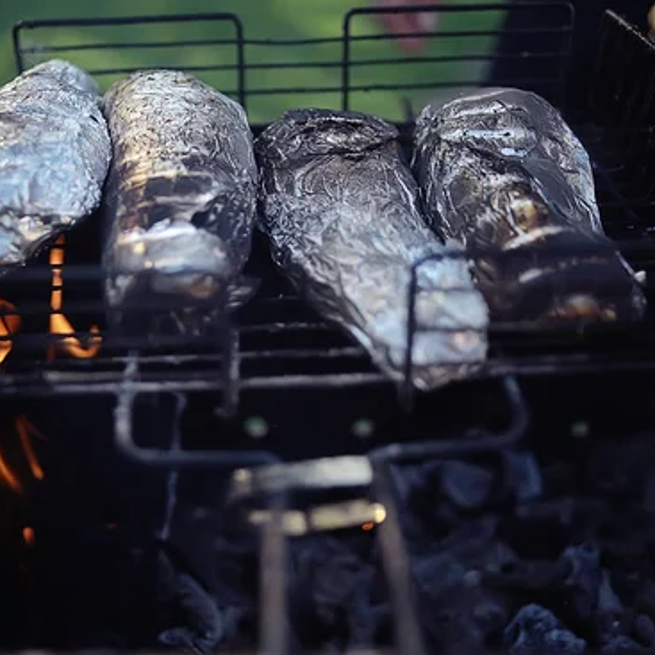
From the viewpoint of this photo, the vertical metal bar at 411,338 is 0.454 metres away.
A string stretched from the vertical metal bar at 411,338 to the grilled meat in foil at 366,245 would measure 0.083 metres.
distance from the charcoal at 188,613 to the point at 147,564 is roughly 0.039 metres
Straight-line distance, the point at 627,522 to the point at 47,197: 0.333 metres.
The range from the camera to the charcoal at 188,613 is 0.537 metres.
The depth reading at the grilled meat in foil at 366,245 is 0.521 metres.
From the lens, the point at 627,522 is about 0.540 metres away.
